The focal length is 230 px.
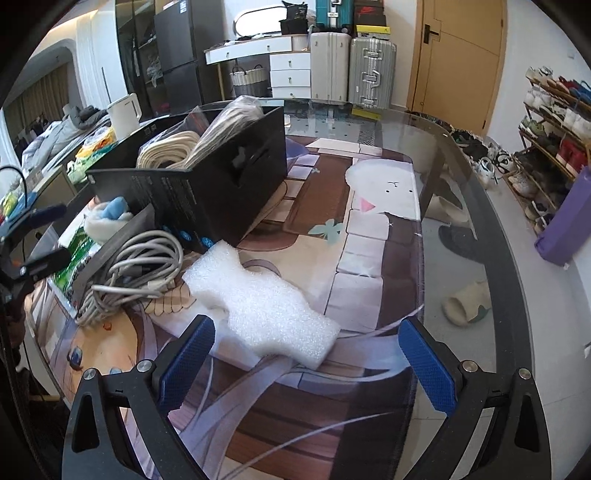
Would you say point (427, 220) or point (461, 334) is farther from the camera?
point (427, 220)

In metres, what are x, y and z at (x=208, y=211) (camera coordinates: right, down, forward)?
(-0.056, -0.025, 0.120)

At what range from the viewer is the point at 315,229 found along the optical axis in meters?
0.17

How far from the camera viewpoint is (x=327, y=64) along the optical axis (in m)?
1.28

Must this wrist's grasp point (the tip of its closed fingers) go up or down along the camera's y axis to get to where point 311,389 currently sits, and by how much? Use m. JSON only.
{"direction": "down", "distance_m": 0.032}

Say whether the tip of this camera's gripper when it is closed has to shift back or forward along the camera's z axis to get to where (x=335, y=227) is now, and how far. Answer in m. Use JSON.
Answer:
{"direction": "forward", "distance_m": 0.045}

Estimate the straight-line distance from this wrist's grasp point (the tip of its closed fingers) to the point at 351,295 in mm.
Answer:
30

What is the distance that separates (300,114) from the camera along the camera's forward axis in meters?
0.43

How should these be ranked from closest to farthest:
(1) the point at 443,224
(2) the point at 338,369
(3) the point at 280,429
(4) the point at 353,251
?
(3) the point at 280,429 → (2) the point at 338,369 → (4) the point at 353,251 → (1) the point at 443,224

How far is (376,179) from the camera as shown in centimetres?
22.0

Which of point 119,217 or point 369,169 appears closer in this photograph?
point 119,217

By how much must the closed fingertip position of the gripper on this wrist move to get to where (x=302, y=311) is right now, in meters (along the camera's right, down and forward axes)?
(-0.003, -0.009, -0.019)

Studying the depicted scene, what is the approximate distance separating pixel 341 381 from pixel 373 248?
0.313ft

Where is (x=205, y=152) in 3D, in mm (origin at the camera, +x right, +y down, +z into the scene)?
(-76, -78, 146)

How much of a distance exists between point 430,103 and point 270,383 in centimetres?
250.6

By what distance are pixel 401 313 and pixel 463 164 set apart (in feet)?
1.00

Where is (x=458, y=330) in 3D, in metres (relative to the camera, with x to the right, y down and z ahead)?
(0.101, 0.050, 0.120)

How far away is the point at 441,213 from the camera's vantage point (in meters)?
0.19

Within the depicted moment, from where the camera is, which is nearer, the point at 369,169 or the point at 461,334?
the point at 461,334

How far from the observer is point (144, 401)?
1.73 inches

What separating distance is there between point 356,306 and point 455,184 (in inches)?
8.91

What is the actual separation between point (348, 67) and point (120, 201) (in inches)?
74.81

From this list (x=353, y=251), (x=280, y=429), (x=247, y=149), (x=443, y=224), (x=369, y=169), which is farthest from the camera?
(x=369, y=169)

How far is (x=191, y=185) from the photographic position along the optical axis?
0.10 meters

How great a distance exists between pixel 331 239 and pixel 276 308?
75mm

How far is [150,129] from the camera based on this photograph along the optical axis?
19.5 centimetres

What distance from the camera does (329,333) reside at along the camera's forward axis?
10.5cm
